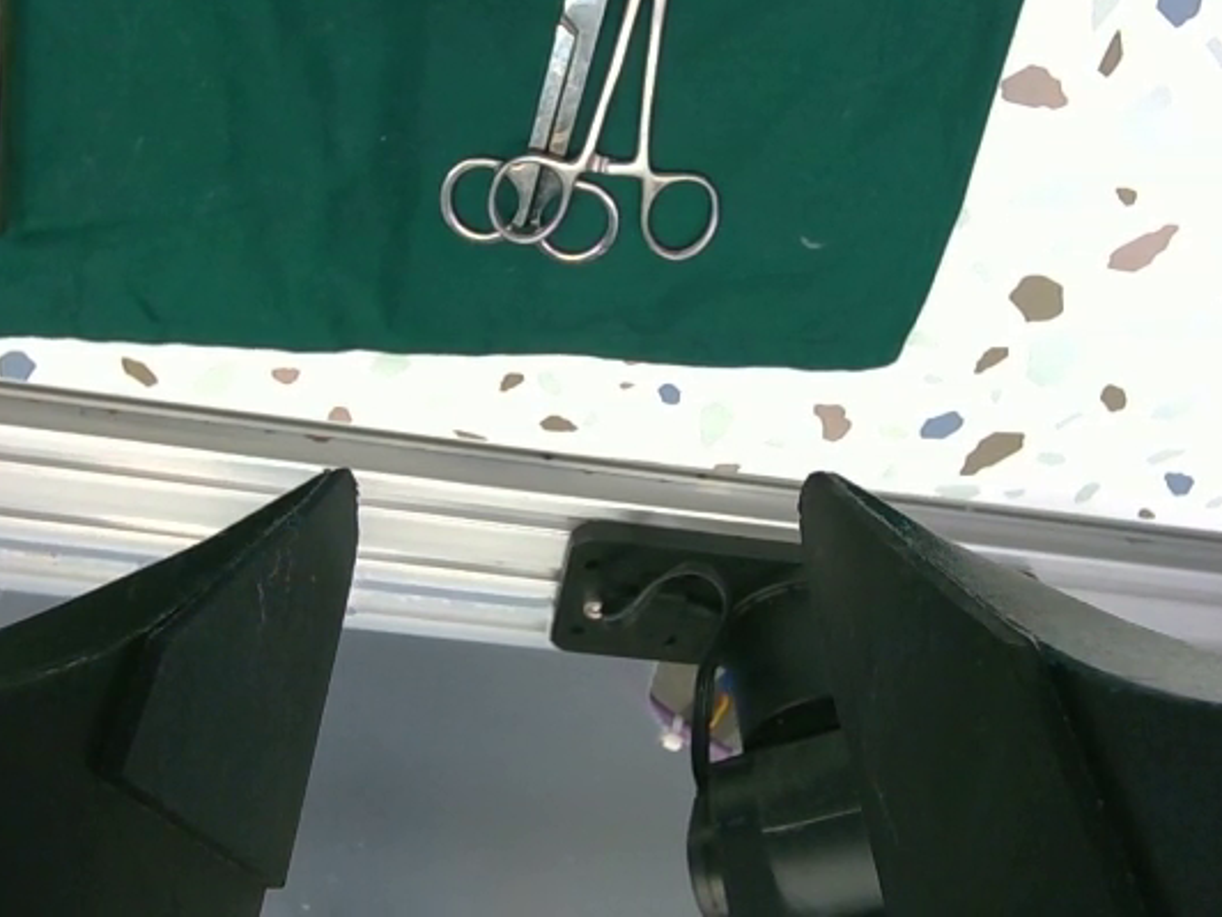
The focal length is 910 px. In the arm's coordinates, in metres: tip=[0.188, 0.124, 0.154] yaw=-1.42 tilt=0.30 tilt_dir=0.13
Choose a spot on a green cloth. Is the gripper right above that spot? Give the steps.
Green cloth: pixel (279, 14)
Where the gripper would land: (579, 181)
Gap right in the picture ≈ -0.081 m
Gap up in the picture ≈ 0.048 m
Picture right, in the arm's axes = (cos(yaw), sin(yaw)) = (cos(-1.42), sin(-1.42)) = (0.150, -0.989)
Picture up, in the arm's axes = (-sin(yaw), cos(yaw)) = (0.989, 0.150)
Move = gap right * picture right + gap up * picture up = -0.081 * (0.150, -0.989) + 0.048 * (0.989, 0.150) = (0.035, 0.087) m
Goal = tip + move = (0.188, 0.124) + (0.035, 0.087) = (0.223, 0.211) m
Length of the move = sqrt(0.035^2 + 0.087^2) = 0.094 m
Lined up (within 0.02 m)? 0.094 >= 0.02, so no
